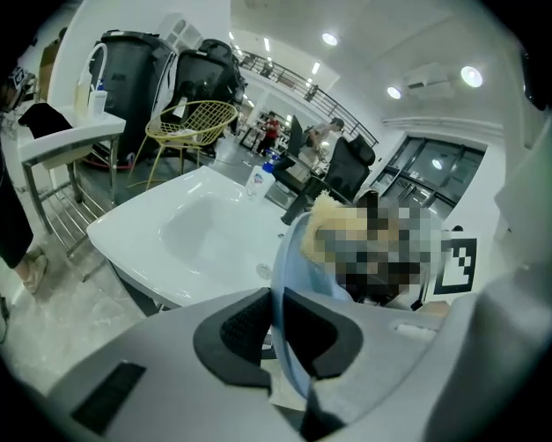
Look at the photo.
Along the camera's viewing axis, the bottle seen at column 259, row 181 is 36.6 centimeters out.
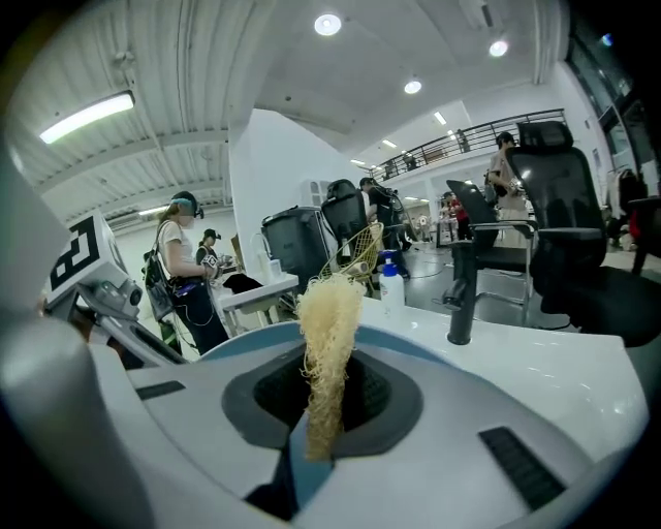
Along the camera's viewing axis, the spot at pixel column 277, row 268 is 104.3 centimeters out.
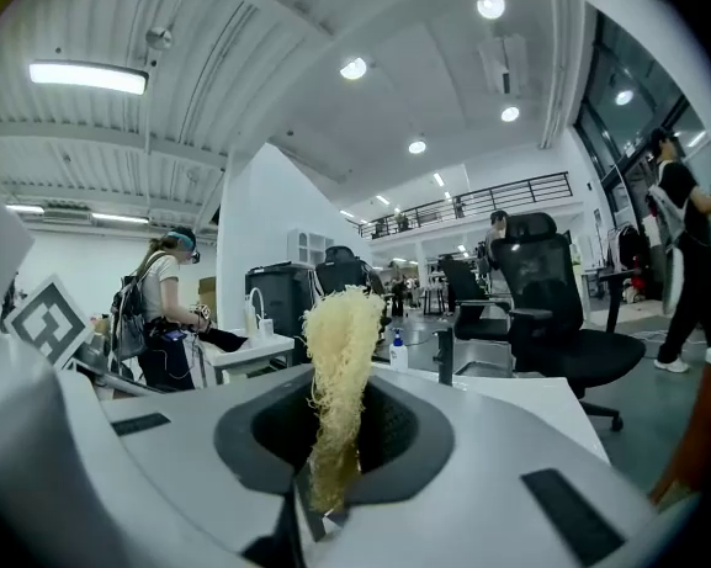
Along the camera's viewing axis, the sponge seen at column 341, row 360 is 8.4 centimeters out.
